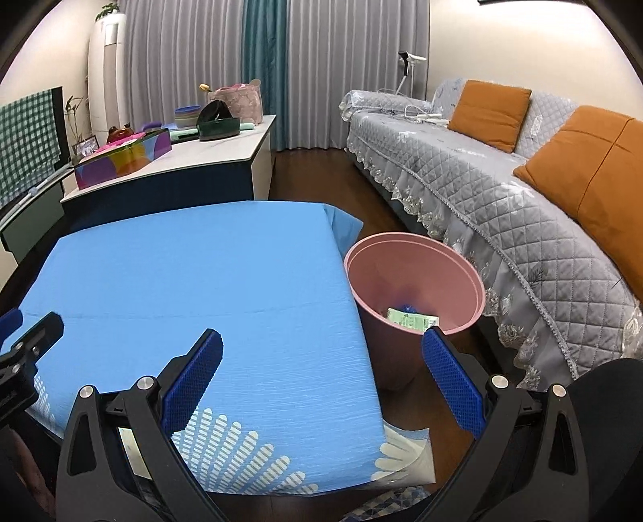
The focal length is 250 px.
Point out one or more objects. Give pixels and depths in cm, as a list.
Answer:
- grey quilted sofa (482, 181): 47.3 cm
- pale green packet (412, 320): 48.5 cm
- pink bin (414, 281): 50.7 cm

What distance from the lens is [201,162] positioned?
42.7 cm

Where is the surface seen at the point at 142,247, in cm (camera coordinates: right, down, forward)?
(-32.8, -3.1, 36.6)

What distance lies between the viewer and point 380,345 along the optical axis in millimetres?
339

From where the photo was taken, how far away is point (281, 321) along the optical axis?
26.5 cm

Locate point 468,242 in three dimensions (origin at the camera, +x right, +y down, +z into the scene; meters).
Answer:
(0.370, -0.053, 0.545)

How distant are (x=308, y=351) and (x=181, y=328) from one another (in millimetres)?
150

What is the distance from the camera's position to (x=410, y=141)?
2.588ft

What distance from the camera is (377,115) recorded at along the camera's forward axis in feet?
4.560

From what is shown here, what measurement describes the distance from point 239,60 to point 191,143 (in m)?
1.635

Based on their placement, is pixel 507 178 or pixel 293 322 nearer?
pixel 293 322

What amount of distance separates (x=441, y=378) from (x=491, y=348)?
56.1 centimetres

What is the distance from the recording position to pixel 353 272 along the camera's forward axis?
0.437m

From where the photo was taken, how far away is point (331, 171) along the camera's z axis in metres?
1.638

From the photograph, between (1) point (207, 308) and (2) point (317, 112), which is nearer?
(1) point (207, 308)

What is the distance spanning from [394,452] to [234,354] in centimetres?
17.8

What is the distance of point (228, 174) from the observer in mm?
445
